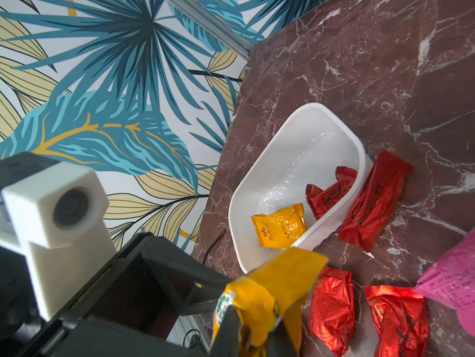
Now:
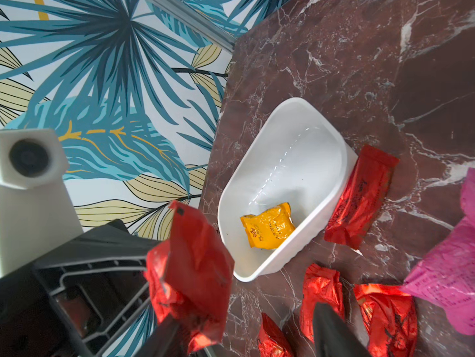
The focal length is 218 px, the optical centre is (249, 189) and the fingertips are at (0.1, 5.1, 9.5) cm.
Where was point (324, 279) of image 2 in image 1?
[336, 280]
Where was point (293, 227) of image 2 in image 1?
[306, 227]
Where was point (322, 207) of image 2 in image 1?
[337, 208]
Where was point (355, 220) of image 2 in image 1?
[369, 223]
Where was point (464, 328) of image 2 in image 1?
out of view
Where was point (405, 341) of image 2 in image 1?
[416, 342]
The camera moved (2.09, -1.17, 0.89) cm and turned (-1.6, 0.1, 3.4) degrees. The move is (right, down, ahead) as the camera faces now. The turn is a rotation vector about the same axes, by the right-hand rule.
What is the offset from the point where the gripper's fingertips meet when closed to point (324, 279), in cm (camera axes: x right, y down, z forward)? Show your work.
Match in image 1: (336, 280)
Lens distortion: small, but non-square pixels can throw off triangulation
Depth ≈ 26.2 cm
Right of the camera ≈ 9.1 cm
Down from the camera ≈ 10.1 cm
From the fingertips = (right, down, depth) − fingertips = (9.1, 10.1, 26.2) − (0.1, 5.1, 9.5) = (9.0, 5.0, 16.7) cm
Between the fingers? no
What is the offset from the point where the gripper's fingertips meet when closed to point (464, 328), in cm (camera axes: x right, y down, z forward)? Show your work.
Match in image 1: out of view, so can't triangulate
Depth ≈ 17.1 cm
Right of the camera ≈ 16.9 cm
Down from the camera ≈ 10.2 cm
From the fingertips = (right, down, depth) − fingertips = (16.9, 10.2, 17.1) − (0.1, 5.1, 9.5) = (16.8, 5.1, 7.6) cm
Between the fingers? no
